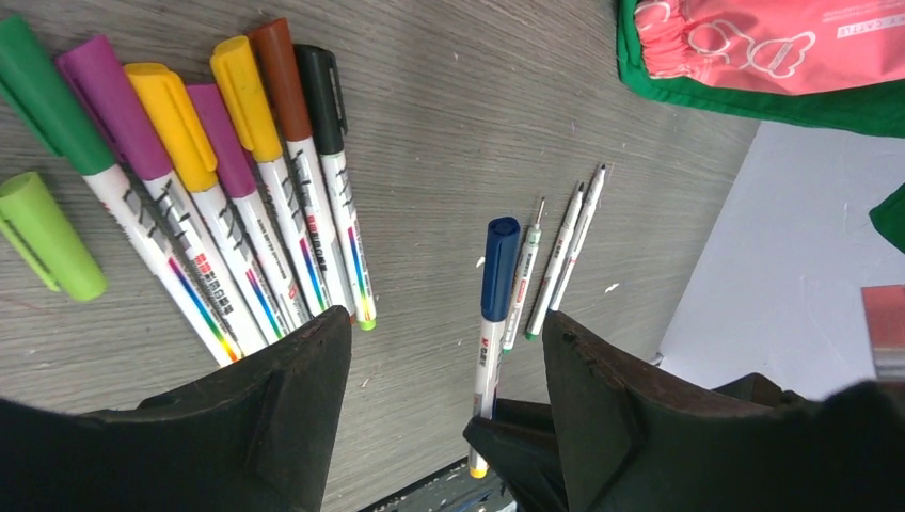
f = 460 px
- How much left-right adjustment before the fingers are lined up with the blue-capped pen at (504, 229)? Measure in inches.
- 0.8 in right.
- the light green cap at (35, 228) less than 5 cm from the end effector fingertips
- No.
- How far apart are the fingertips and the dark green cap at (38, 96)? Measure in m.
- 0.126 m.
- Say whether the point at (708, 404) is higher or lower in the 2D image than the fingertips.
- Lower.
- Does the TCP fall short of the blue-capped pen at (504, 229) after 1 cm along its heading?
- Yes.
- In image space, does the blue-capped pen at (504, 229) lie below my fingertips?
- No.
